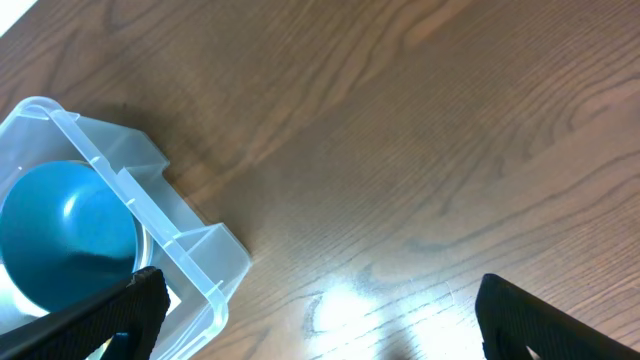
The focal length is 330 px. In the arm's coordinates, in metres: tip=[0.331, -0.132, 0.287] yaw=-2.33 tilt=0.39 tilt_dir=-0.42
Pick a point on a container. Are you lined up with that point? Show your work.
Container: pixel (47, 134)
Where the gripper would land: (352, 194)
Offset right in the image ≈ -0.305 m
Offset up in the image ≈ 0.064 m
Image right, in the arm's axes = (cos(yaw), sin(yaw)) = (cos(-2.33), sin(-2.33)) = (-0.688, -0.725)
Image up, in the arm's axes = (-sin(yaw), cos(yaw)) = (0.725, -0.688)
Move = offset right * image right + offset up * image up = -0.305 * (-0.688, -0.725) + 0.064 * (0.725, -0.688) = (0.256, 0.177) m
Target = tip + move = (0.331, -0.132) + (0.256, 0.177) = (0.587, 0.045) m
Distance to move = sqrt(0.256^2 + 0.177^2) = 0.311 m
Lined up (within 0.02 m)? 0.311 >= 0.02, so no
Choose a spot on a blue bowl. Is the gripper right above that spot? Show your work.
Blue bowl: pixel (67, 225)
Where the gripper would land: (352, 194)
Offset right in the image ≈ -0.355 m
Offset up in the image ≈ -0.044 m
Image right, in the arm's axes = (cos(yaw), sin(yaw)) = (cos(-2.33), sin(-2.33)) = (-0.688, -0.725)
Image up, in the arm's axes = (-sin(yaw), cos(yaw)) = (0.725, -0.688)
Move = offset right * image right + offset up * image up = -0.355 * (-0.688, -0.725) + (-0.044) * (0.725, -0.688) = (0.212, 0.288) m
Target = tip + move = (0.331, -0.132) + (0.212, 0.288) = (0.543, 0.156) m
Distance to move = sqrt(0.212^2 + 0.288^2) = 0.358 m
Lined up (within 0.02 m)? 0.358 >= 0.02, so no
